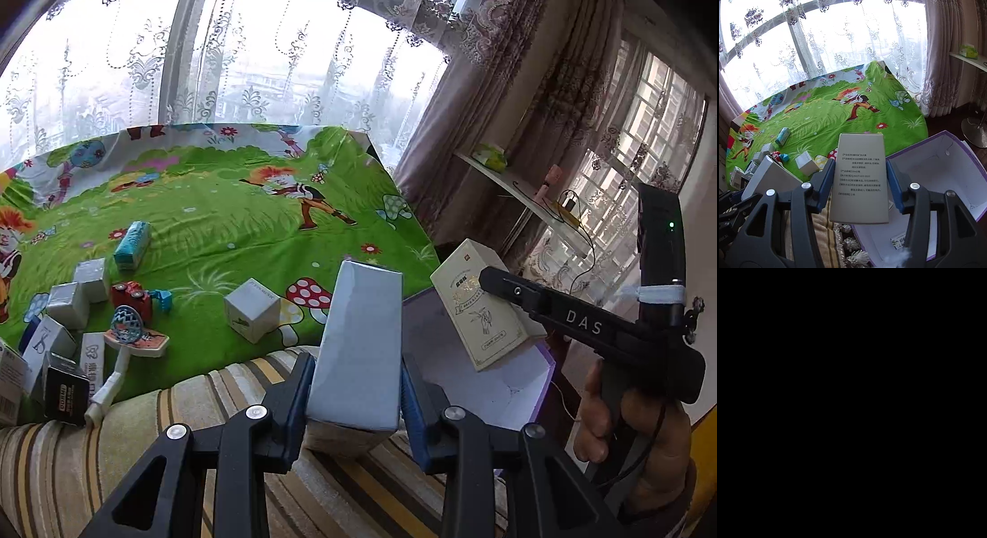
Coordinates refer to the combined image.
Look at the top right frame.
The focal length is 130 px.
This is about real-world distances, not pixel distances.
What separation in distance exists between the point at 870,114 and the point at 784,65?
70.0 centimetres

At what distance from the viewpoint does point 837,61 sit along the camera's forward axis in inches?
27.75

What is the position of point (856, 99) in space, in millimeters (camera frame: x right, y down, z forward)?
(12, -142, 507)

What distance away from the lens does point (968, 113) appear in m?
0.997

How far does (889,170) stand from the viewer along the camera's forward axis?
0.350 ft

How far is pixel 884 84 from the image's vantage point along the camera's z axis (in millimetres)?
450

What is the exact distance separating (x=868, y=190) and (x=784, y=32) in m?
0.912

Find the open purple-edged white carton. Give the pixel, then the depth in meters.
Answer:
(941, 171), 0.306 meters

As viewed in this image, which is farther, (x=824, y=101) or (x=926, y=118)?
(x=926, y=118)

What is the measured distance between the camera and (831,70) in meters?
0.730

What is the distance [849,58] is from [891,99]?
49.0cm

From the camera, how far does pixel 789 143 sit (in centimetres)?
41.0

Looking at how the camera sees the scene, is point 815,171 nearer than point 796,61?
Yes

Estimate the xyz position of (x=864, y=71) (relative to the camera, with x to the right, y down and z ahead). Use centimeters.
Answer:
(5.8, -32.4, 59.8)

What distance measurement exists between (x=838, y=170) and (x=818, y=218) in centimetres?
12.5

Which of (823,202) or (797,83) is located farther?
(797,83)

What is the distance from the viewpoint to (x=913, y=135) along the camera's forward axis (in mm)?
306

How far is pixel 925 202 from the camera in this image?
2.35 inches
